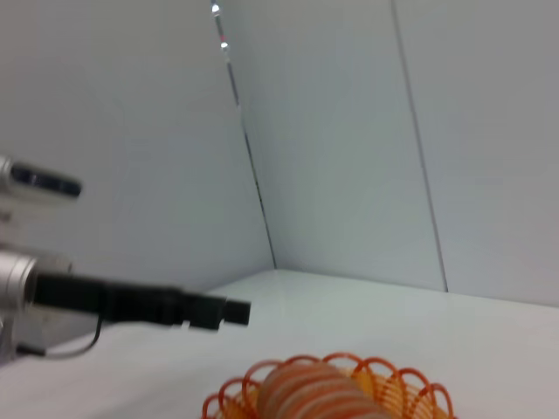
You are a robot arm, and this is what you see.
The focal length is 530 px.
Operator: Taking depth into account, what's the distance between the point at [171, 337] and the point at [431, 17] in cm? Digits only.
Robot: 54.0
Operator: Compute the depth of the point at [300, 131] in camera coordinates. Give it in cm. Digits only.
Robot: 86.6
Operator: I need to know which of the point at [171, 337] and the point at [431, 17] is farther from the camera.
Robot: point at [171, 337]
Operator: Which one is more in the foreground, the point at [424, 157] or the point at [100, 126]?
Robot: point at [424, 157]
